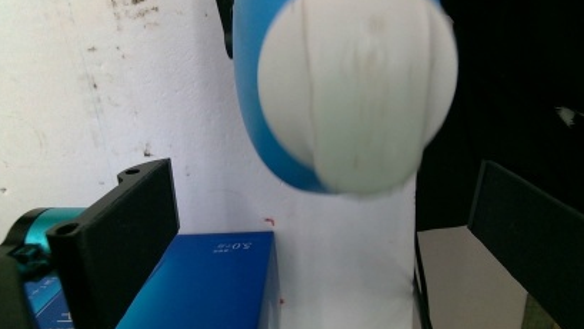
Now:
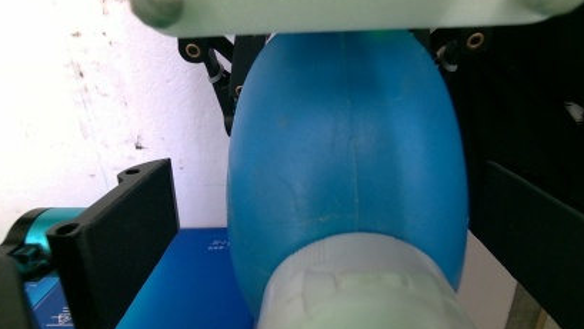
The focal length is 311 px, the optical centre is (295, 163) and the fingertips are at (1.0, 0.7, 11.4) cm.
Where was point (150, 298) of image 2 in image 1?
[156, 296]
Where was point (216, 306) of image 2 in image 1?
[221, 303]
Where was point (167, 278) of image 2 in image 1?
[172, 279]
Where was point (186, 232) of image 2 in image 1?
[190, 237]
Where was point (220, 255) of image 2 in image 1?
[225, 257]
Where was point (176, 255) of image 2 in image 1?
[181, 257]
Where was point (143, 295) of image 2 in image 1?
[146, 296]
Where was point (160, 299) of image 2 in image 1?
[166, 297]
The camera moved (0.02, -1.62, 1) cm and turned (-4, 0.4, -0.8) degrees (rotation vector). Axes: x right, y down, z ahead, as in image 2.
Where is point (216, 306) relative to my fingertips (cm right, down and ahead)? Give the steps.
Match in image 1: (221, 303)
Lens distortion: small
Corrected for the turn = (221, 303) rotated by (4, -0.4, 0.8) degrees = (219, 277)
Parallax in y = 277 - 306 = -29 px
Pixels from centre = 277 - 163 = 114 px
Depth = (focal length * move down - pixels from centre * move ahead) / parallax = (311 * (-1.62) - 114 * 1) / (-29) = (-503.82 - 114) / (-29) = -617.82 / (-29) = 21.3 cm
Right of the camera = (x - centre x) * depth / focal length = (216 - 295) * 21.3 / 311 = -5.4 cm
Down from the camera = (y - centre y) * depth / focal length = (306 - 163) * 21.3 / 311 = 9.8 cm
From the fingertips = (right, down, depth) - fingertips = (-5.4, 9.8, 21.3) - (1.0, 0.7, 11.4) = (-6.4, 9.1, 9.9) cm
Would closing now pinch that exact spot? no
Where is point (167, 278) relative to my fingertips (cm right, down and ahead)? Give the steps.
Match in image 1: (172, 279)
Lens distortion: small
Corrected for the turn = (172, 279) rotated by (4, -0.4, 0.8) degrees = (171, 253)
Parallax in y = 253 - 278 = -25 px
Pixels from centre = 253 - 163 = 90 px
Depth = (focal length * move down - pixels from centre * move ahead) / parallax = (311 * (-1.62) - 90 * 1) / (-25) = (-503.82 - 90) / (-25) = -593.82 / (-25) = 23.8 cm
Right of the camera = (x - centre x) * depth / focal length = (167 - 295) * 23.8 / 311 = -9.8 cm
Down from the camera = (y - centre y) * depth / focal length = (278 - 163) * 23.8 / 311 = 8.8 cm
From the fingertips = (right, down, depth) - fingertips = (-9.8, 8.8, 23.8) - (1.0, 0.7, 11.4) = (-10.8, 8.1, 12.4) cm
Would closing now pinch that exact spot? no
